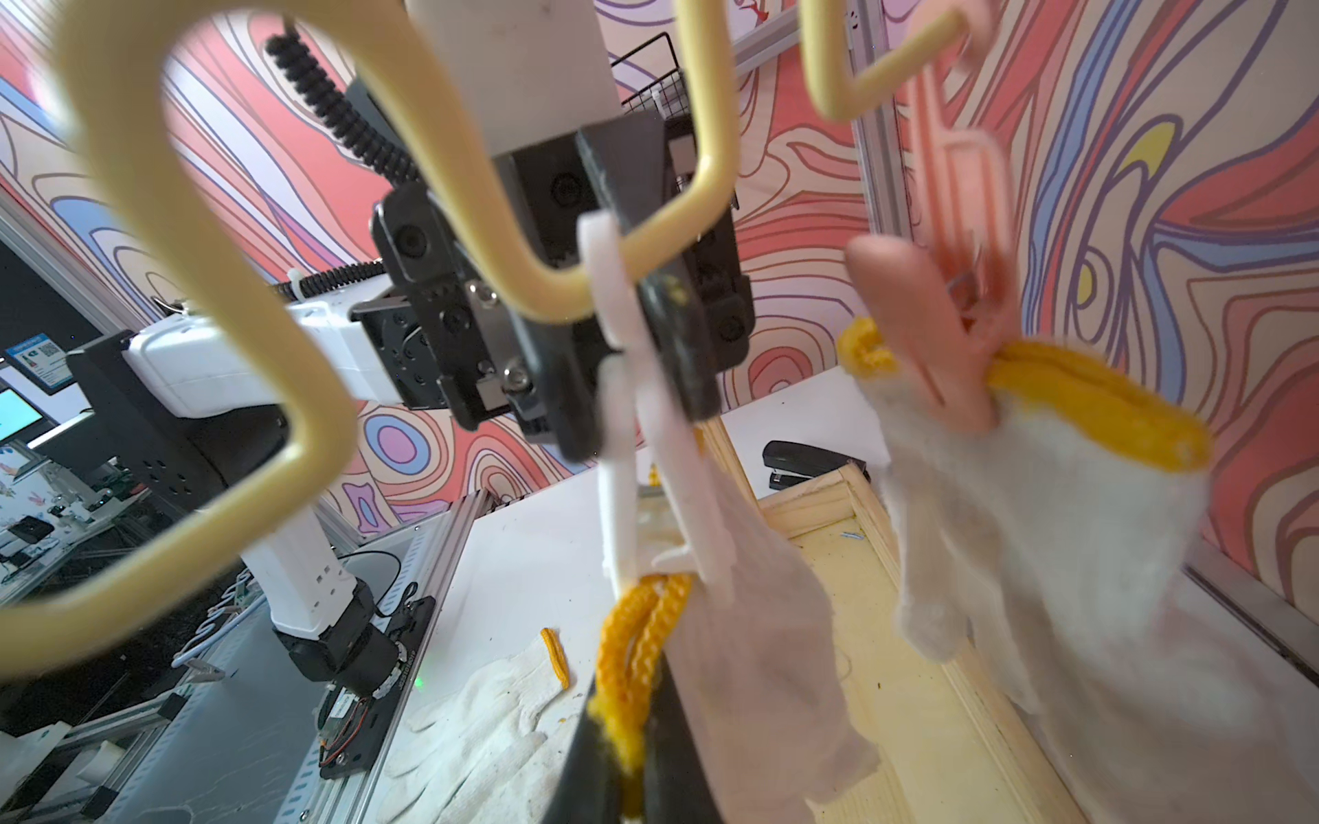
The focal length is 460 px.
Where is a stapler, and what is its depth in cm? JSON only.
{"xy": [806, 456], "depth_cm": 48.2}
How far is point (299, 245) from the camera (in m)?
0.621
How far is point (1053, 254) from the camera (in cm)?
38.6
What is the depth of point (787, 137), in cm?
56.5
